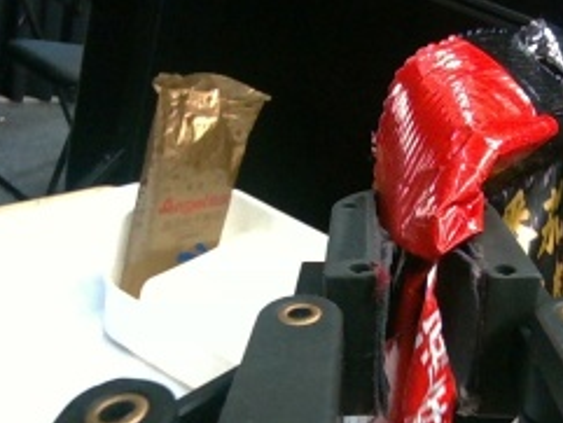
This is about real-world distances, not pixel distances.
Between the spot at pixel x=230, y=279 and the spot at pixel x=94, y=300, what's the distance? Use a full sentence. The spot at pixel x=230, y=279 and the spot at pixel x=94, y=300 are 4.2 in apart.
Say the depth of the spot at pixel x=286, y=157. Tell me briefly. The spot at pixel x=286, y=157 sits 47.0 in from the camera.
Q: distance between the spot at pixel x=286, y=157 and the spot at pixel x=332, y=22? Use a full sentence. The real-world distance between the spot at pixel x=286, y=157 and the spot at pixel x=332, y=22 is approximately 12.4 in.
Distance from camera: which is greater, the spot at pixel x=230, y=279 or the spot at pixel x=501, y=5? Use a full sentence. When the spot at pixel x=230, y=279 and the spot at pixel x=501, y=5 are compared by camera distance, the farther is the spot at pixel x=501, y=5.
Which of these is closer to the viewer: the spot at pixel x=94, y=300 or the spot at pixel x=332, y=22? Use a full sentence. Of the spot at pixel x=332, y=22 and the spot at pixel x=94, y=300, the one nearer the lens is the spot at pixel x=94, y=300.
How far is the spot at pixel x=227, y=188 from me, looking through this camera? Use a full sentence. The camera sees the spot at pixel x=227, y=188 at a depth of 16.2 in.
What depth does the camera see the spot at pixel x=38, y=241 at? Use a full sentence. The spot at pixel x=38, y=241 appears at a camera distance of 18.6 in.
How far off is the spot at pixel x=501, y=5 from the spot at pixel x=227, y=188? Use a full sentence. A straight line from the spot at pixel x=227, y=188 to the spot at pixel x=501, y=5 would be 30.9 in long.
